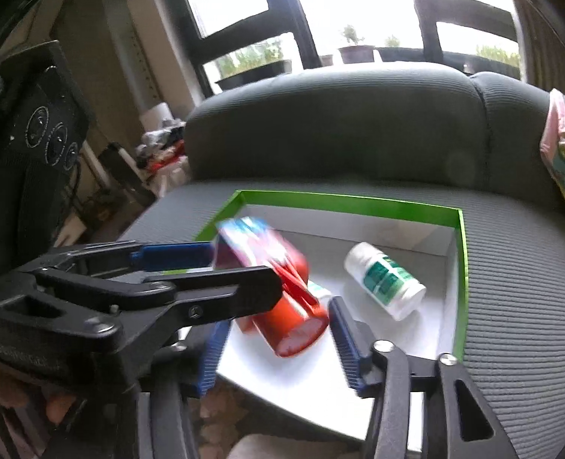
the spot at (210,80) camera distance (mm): 1148
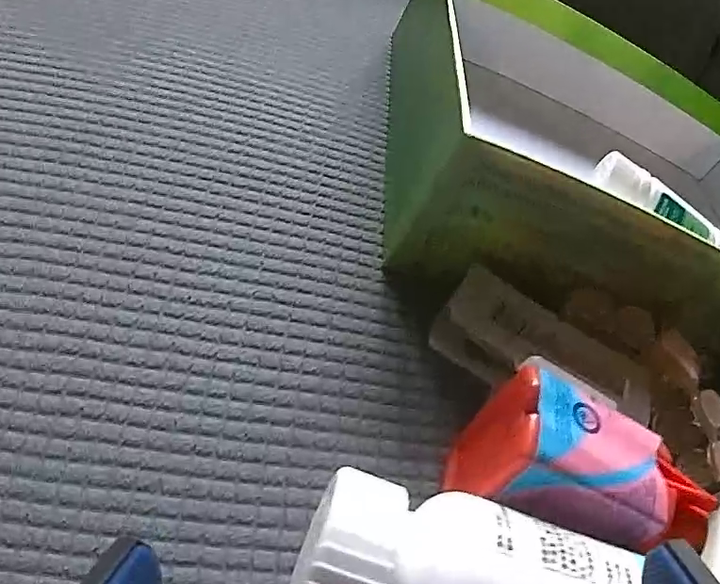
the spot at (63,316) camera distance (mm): 157
